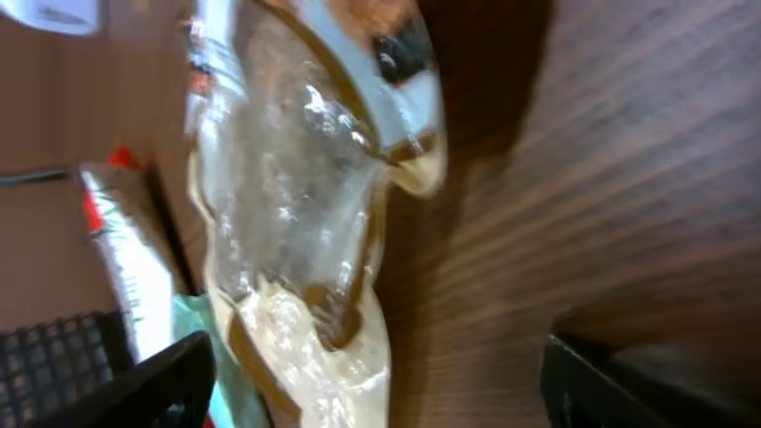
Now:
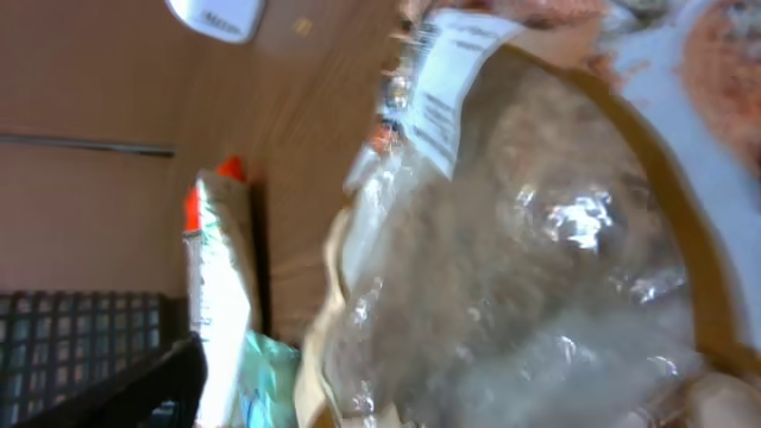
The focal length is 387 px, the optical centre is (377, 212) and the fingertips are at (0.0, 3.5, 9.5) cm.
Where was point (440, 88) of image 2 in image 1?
[216, 32]
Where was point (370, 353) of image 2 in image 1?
[241, 251]
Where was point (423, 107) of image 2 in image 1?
[214, 50]
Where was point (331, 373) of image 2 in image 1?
[221, 280]
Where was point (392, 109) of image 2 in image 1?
[200, 56]
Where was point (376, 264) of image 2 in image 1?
[225, 184]
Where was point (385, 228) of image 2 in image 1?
[224, 155]
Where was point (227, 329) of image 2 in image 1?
[156, 302]
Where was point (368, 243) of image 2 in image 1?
[216, 171]
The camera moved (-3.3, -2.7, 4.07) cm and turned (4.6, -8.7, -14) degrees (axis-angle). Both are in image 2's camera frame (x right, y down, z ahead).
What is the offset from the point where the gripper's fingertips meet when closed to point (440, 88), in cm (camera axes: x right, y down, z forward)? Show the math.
Match in image 1: (216, 32)
Lens distortion: small
Without the rotation = (216, 32) rotated by (-4.6, 8.7, 14) degrees = (325, 51)
Parallax in x = 325 - 440 = -115 px
Pixels from centre = 325 - 377 = -52 px
Depth = (focal length × move right - pixels from centre × move ahead) / parallax = (387 × (-3.3) - (-52) × 4.07) / (-115) = (-1277.1 - (-211.64)) / (-115) = -1065.46 / (-115) = 9.3 cm
Right of the camera = (x - centre x) × depth / focal length = (440 - 377) × 9.3 / 387 = 1.5 cm
Down from the camera = (y - centre y) × depth / focal length = (88 - 212) × 9.3 / 387 = -3.0 cm
From the fingertips = (right, down, depth) - fingertips = (1.5, -3.0, 9.3) - (0.0, 3.5, 9.5) = (1.5, -6.5, -0.2) cm
Between the fingers? no
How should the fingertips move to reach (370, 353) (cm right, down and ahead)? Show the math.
Match in image 1: (241, 251)
Lens distortion: small
Without the rotation = (241, 251) rotated by (-4.6, 8.7, 14) degrees = (294, 254)
Parallax in y = 254 - 353 = -99 px
Pixels from centre = 254 - 212 = 42 px
Depth = (focal length × move down - pixels from centre × move ahead) / parallax = (387 × (-2.7) - 42 × 4.07) / (-99) = (-1044.9 - 170.94) / (-99) = -1215.84 / (-99) = 12.3 cm
Right of the camera = (x - centre x) × depth / focal length = (370 - 377) × 12.3 / 387 = -0.2 cm
Down from the camera = (y - centre y) × depth / focal length = (353 - 212) × 12.3 / 387 = 4.5 cm
From the fingertips = (right, down, depth) - fingertips = (-0.2, 4.5, 12.3) - (0.0, 3.5, 9.5) = (-0.2, 1.0, 2.8) cm
Between the fingers? no
